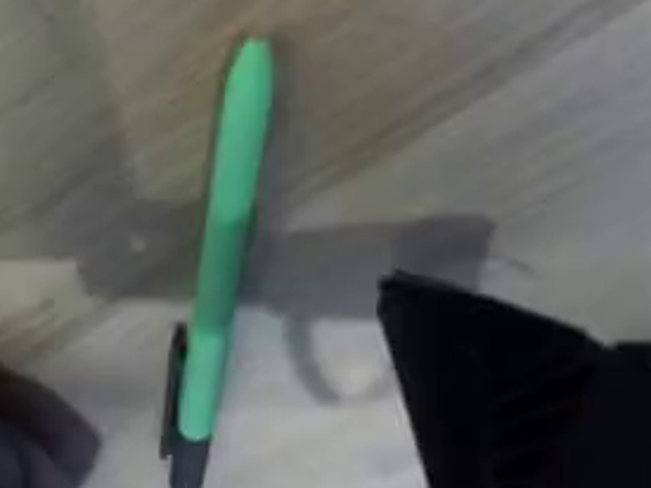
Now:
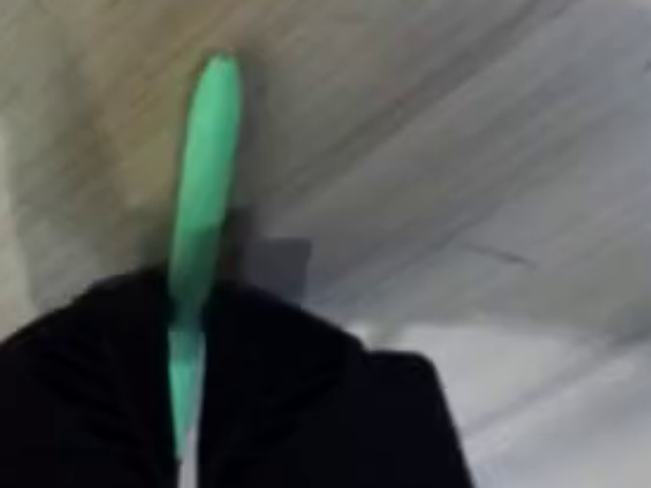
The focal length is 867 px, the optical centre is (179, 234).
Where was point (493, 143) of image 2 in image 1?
[514, 152]
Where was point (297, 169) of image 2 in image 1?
[328, 160]
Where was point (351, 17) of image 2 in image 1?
[394, 20]
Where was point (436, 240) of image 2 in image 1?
[451, 242]
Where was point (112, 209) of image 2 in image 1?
[150, 182]
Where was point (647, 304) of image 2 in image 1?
[644, 324]
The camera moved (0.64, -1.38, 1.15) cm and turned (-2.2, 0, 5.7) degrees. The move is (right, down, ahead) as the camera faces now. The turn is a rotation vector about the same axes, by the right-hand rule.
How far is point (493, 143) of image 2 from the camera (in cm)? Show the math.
Same point in image 1: (514, 152)
Lens distortion: small
With the camera's turn undone = (514, 152) rotated by (2.2, 0, -5.7) degrees = (504, 85)
Parallax in y = 85 - 143 = -58 px
Pixels from centre = 85 - 234 = -149 px
Depth = (focal length * move down - pixels from centre * move ahead) / parallax = (867 * (-1.38) - (-149) * 1.15) / (-58) = (-1196.46 - (-171.35)) / (-58) = -1025.11 / (-58) = 17.7 cm
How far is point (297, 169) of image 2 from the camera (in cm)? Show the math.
Same point in image 1: (328, 160)
Lens distortion: small
With the camera's turn undone = (328, 160) rotated by (2.2, 0, -5.7) degrees = (319, 112)
Parallax in y = 112 - 169 = -57 px
Pixels from centre = 112 - 234 = -122 px
Depth = (focal length * move down - pixels from centre * move ahead) / parallax = (867 * (-1.38) - (-122) * 1.15) / (-57) = (-1196.46 - (-140.3)) / (-57) = -1056.16 / (-57) = 18.5 cm
